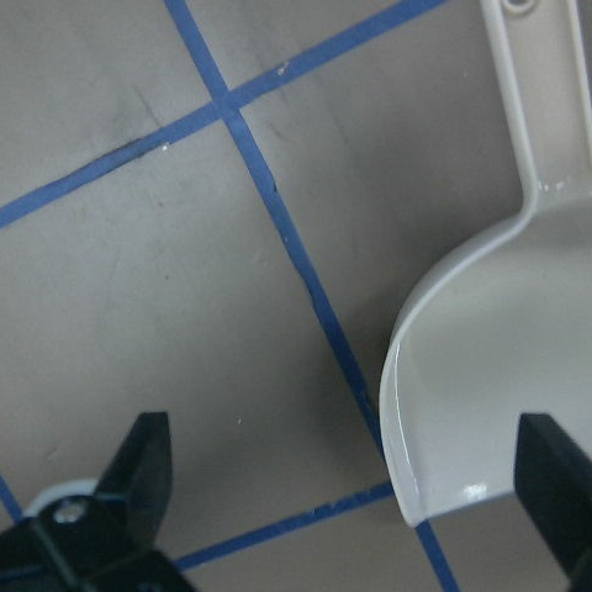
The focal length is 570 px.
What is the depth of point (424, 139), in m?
0.307
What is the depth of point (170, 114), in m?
0.312
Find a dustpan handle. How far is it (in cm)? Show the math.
Location: (534, 33)
Endpoints: (505, 105), (587, 87)
Size in the image = sqrt((587 - 505)**2 + (105 - 87)**2) = 84 px
Physical size ~ 4.3 cm
Distance from the camera = focal length * physical size / size in the image = 570 * 4.3 / 84 = 29.2 cm
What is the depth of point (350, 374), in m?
0.334
